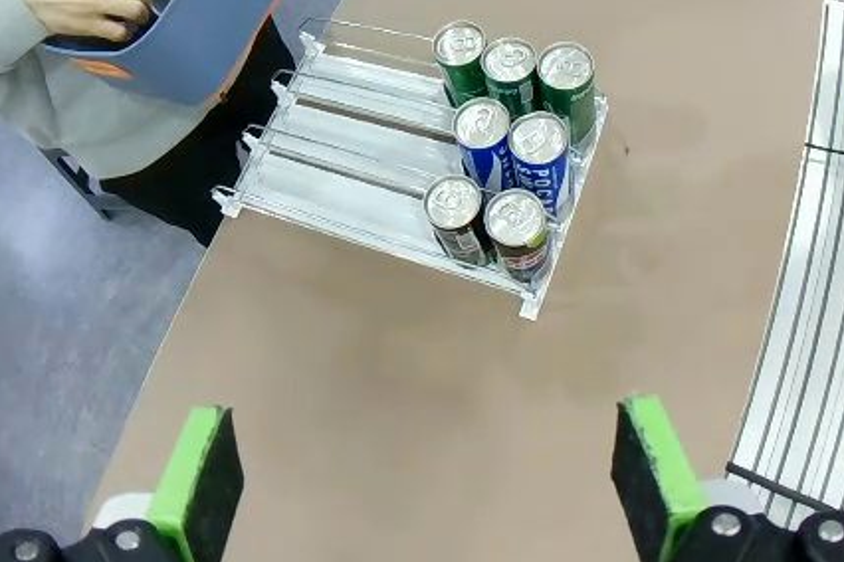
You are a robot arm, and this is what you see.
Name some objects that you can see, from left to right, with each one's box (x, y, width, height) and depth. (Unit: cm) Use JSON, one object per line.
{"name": "white can rack", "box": [214, 20, 394, 299], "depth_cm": 80.3}
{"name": "green soda can", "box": [434, 22, 53, 83], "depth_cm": 66.3}
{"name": "blue soda can", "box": [454, 97, 61, 97], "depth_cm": 62.1}
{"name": "green soda can", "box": [481, 38, 56, 83], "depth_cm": 64.0}
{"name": "blue soda can", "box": [509, 113, 64, 105], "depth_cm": 60.2}
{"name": "green soda can", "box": [537, 42, 59, 104], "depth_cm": 62.6}

